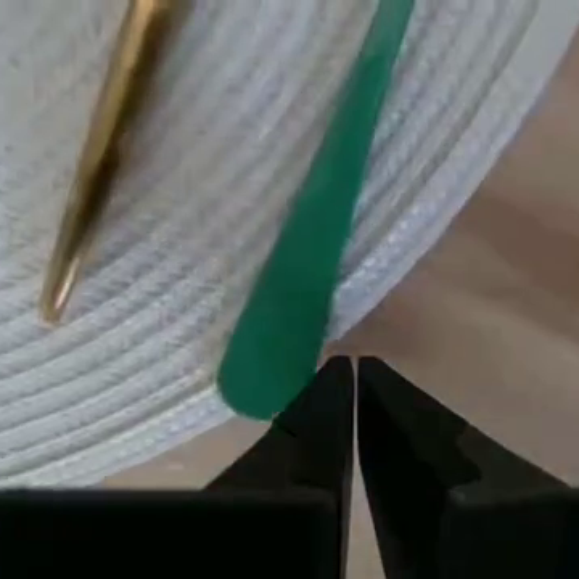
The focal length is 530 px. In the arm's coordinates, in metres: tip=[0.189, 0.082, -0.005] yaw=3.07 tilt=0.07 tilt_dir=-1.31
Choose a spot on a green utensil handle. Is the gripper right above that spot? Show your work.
Green utensil handle: pixel (320, 242)
Spot straight below the gripper: (357, 357)
Error right in the image ≈ -0.008 m
Error up in the image ≈ 0.027 m
Image right, in the arm's axes = (cos(yaw), sin(yaw)) = (cos(3.07), sin(3.07)) = (-0.997, 0.072)
Image up, in the arm's axes = (-sin(yaw), cos(yaw)) = (-0.072, -0.997)
Move = error right * image right + error up * image up = -0.008 * (-0.997, 0.072) + 0.027 * (-0.072, -0.997) = (0.006, -0.027) m
New position = tip + move = (0.189, 0.082) + (0.006, -0.027) = (0.195, 0.055) m
Length of the move = sqrt(0.006^2 + (-0.027)^2) = 0.028 m
Lined up (within 0.02 m)? 0.028 >= 0.02, so no
